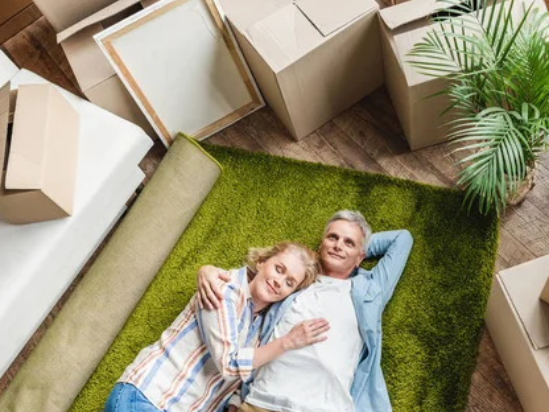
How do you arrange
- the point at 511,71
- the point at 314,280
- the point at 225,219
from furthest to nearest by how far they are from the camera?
the point at 225,219 > the point at 314,280 > the point at 511,71

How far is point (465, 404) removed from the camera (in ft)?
5.87

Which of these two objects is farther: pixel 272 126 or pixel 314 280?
pixel 272 126

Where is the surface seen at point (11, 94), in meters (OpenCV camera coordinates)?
(-0.75, -0.32, 1.79)

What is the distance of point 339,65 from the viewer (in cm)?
206

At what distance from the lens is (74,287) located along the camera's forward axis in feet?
7.11

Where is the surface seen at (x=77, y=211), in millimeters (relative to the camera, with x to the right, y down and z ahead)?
(-587, 17, 1849)

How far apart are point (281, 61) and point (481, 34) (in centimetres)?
61

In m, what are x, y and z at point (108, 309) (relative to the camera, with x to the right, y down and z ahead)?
(-0.54, 0.34, 2.02)

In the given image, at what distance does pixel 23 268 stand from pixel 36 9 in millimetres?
1438

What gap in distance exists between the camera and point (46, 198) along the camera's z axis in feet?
5.58

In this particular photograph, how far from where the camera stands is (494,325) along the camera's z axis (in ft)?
5.87

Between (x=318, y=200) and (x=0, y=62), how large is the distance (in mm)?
1157

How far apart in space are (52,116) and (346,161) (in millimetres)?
1013

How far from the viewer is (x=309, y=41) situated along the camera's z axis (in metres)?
1.93

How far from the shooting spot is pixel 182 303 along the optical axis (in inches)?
81.4

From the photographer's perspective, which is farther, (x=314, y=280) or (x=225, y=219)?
(x=225, y=219)

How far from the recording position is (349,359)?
5.79 ft

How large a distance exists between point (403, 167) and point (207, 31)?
84 cm

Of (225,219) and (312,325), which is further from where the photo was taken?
(225,219)

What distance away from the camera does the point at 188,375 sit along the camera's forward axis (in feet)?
5.76

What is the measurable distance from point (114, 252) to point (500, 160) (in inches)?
49.9

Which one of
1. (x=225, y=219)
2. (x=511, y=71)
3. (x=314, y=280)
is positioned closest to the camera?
(x=511, y=71)
